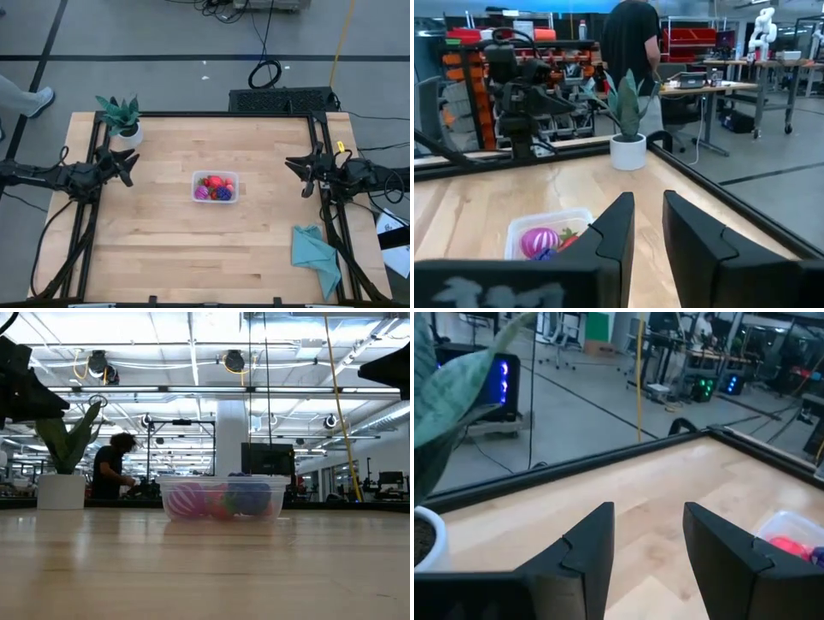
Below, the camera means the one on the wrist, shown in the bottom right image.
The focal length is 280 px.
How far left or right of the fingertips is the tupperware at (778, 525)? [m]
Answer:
About 0.207 meters right, I think.
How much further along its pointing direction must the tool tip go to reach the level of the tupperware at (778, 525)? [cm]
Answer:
24.7 centimeters along the approach axis.
